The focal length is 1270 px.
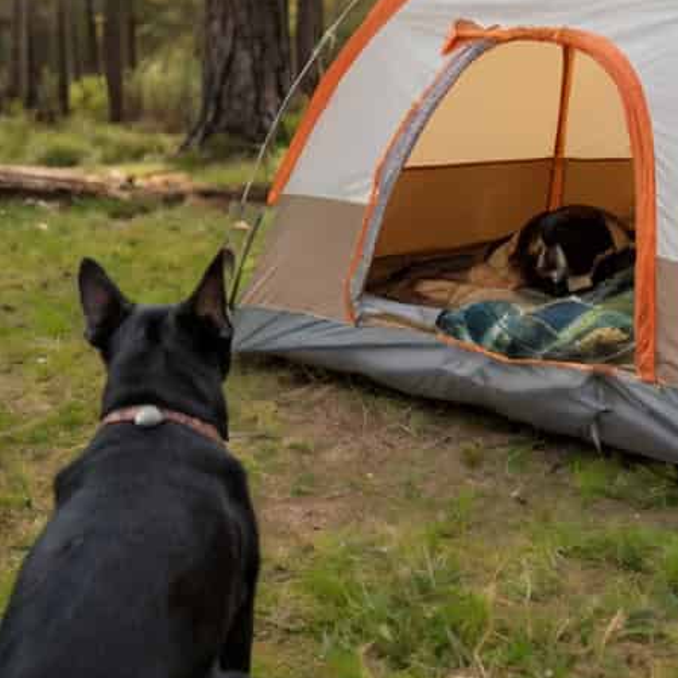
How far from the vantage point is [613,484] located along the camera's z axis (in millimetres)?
4263

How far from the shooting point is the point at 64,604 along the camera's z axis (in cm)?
239

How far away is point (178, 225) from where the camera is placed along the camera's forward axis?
8.04 meters

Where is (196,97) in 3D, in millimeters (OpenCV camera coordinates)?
(-2473, -4193, 21933)

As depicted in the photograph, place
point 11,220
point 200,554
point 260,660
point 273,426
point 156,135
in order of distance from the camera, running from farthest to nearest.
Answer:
point 156,135 > point 11,220 > point 273,426 > point 260,660 > point 200,554

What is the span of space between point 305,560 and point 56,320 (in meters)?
2.75

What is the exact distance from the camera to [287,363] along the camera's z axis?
5.71m

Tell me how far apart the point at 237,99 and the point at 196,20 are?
16.3 meters

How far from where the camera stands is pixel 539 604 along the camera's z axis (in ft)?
11.4

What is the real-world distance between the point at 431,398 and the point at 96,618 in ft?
9.46

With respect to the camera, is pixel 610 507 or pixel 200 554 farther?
pixel 610 507

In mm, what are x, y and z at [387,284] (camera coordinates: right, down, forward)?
(246, -278, 6389)

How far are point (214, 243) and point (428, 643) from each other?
446 cm

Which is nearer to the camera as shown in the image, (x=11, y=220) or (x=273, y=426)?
(x=273, y=426)

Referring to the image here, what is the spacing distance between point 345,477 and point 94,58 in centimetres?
3115

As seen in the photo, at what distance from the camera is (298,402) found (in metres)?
5.27

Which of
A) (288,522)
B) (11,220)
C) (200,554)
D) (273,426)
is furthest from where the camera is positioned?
(11,220)

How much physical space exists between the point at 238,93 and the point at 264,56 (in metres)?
0.34

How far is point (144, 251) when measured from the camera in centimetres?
736

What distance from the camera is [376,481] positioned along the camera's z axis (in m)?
4.47

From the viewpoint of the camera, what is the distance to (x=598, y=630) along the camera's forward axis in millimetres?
3283

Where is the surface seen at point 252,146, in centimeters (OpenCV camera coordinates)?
(-65, -145, 949)

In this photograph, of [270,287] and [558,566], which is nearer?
[558,566]
